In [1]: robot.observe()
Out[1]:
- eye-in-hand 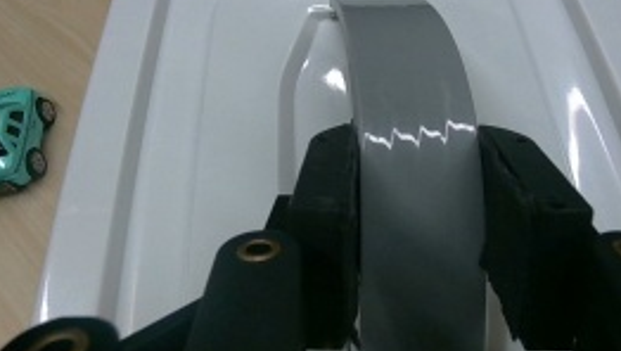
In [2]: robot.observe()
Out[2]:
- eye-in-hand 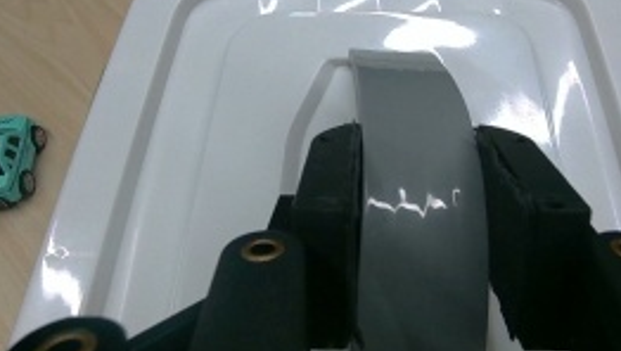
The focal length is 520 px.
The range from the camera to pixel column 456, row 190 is 3.6 in.
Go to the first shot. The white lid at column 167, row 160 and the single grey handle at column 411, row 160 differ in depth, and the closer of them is the single grey handle.
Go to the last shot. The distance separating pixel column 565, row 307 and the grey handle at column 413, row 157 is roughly 1.5 in.
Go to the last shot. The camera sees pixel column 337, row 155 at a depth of 3.7 in.
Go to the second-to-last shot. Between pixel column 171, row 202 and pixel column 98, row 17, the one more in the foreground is pixel column 171, row 202.
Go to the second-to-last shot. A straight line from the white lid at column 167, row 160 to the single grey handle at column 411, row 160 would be 8.2 in long.
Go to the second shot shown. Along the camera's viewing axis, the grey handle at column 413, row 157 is 3.9 in out.
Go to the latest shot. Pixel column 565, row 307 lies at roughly 3.1 in from the camera.
